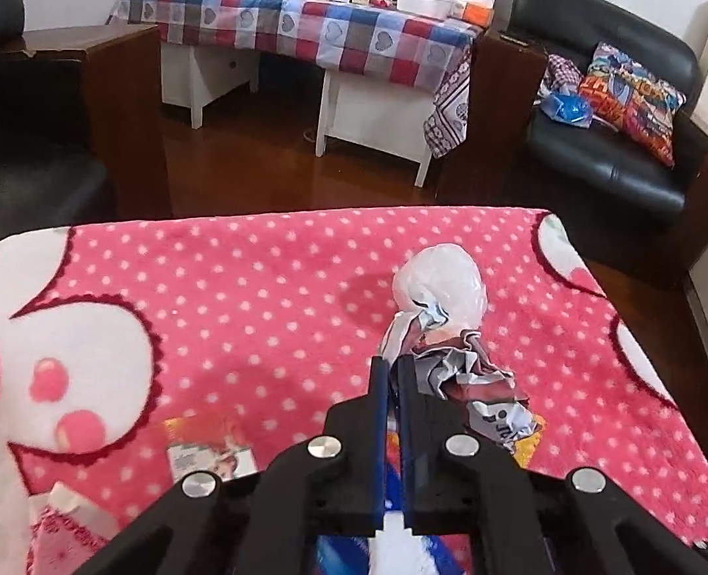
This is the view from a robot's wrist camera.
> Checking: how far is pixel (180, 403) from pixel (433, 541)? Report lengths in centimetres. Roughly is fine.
The direct distance between pixel (180, 403) and pixel (433, 541) works out to 15 cm.
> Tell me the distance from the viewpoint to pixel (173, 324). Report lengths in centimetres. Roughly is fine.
The depth of pixel (173, 324) is 24 cm.
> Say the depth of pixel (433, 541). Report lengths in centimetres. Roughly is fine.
The estimated depth of pixel (433, 541) from the camera is 15 cm.
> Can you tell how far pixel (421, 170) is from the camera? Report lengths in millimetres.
Measured from the camera, pixel (421, 170) is 1239 mm away.
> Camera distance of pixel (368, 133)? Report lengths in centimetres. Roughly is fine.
The camera sees pixel (368, 133) at a depth of 124 cm.
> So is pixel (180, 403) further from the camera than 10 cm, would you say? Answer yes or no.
yes
